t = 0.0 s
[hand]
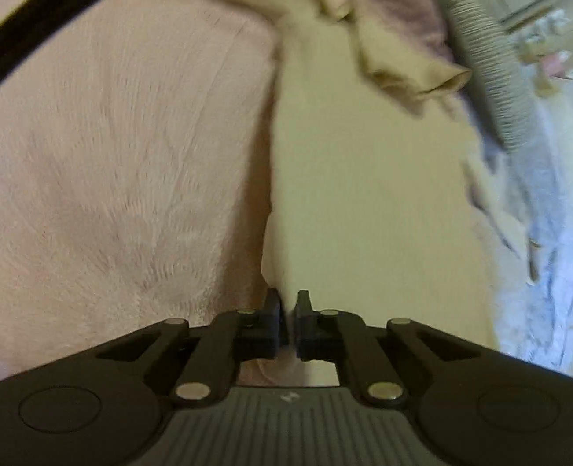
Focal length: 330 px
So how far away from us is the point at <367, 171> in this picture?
29.3 centimeters
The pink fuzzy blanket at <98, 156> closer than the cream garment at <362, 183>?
yes
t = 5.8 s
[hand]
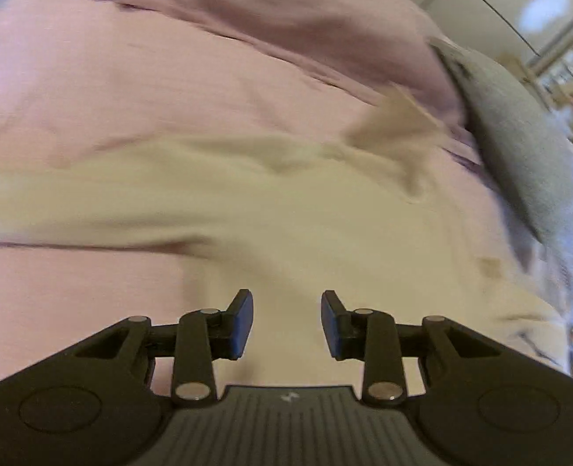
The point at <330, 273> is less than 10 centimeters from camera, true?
no
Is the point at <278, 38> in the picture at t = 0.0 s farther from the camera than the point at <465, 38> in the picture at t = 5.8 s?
no
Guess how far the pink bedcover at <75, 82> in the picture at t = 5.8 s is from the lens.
28.1 centimeters
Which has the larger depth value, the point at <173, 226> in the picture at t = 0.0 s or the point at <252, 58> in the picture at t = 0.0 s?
the point at <252, 58> in the picture at t = 0.0 s
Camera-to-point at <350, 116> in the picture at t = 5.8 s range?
44.1 centimeters
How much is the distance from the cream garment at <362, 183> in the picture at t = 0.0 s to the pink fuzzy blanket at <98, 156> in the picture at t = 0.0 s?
21.2 centimeters
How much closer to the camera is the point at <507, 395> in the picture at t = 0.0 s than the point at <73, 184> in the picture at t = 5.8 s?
18.2 centimeters
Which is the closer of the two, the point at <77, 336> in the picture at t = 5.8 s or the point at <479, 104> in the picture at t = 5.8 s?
the point at <77, 336> in the picture at t = 5.8 s
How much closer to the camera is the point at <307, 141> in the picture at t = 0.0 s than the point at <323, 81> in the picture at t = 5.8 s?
20.0 centimeters
